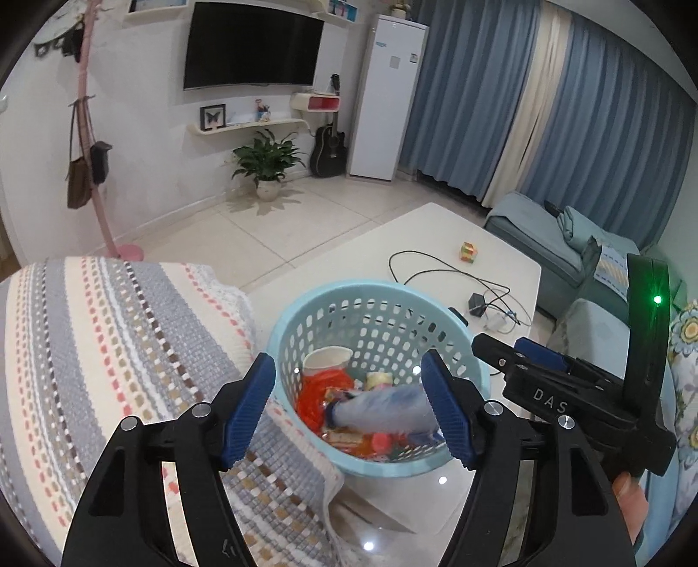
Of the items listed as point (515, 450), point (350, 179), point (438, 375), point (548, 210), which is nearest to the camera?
point (515, 450)

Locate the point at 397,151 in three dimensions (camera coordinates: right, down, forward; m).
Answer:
(0.454, -1.294, 2.269)

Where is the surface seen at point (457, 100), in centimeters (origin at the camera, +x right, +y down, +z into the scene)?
(101.7, -176.4, 191.3)

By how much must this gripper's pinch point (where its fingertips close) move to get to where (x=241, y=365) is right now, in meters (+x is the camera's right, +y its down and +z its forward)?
(-0.079, 0.021, 0.050)

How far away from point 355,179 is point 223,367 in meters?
2.537

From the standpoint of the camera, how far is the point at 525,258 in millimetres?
1081

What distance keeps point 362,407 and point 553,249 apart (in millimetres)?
1486

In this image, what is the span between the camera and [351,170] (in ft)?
7.908

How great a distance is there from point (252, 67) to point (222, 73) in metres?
0.224

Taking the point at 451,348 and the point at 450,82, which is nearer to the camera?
the point at 451,348

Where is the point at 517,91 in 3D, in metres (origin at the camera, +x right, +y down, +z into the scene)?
(1.452, -1.704, 1.494)

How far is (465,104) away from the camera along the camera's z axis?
186.0 centimetres

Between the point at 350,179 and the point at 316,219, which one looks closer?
the point at 316,219

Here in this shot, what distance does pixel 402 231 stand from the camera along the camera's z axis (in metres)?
1.026

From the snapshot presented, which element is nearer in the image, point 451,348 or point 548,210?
point 451,348

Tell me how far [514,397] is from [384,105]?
2.509 meters

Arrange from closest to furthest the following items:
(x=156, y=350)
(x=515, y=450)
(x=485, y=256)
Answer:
(x=515, y=450) < (x=156, y=350) < (x=485, y=256)

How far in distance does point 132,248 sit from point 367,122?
2.113 m

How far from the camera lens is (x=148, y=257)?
48.63 inches

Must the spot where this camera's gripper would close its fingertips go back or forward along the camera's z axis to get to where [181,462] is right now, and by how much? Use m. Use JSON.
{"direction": "back", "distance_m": 0.083}

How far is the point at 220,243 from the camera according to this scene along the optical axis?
4.668 feet

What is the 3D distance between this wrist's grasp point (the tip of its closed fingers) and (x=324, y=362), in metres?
0.268

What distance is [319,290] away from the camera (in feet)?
1.169

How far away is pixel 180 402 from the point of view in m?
0.138

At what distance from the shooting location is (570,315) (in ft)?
3.362

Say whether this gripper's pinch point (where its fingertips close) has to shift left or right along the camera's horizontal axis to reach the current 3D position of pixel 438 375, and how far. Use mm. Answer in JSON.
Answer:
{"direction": "right", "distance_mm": 34}

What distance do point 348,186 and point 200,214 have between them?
127.6cm
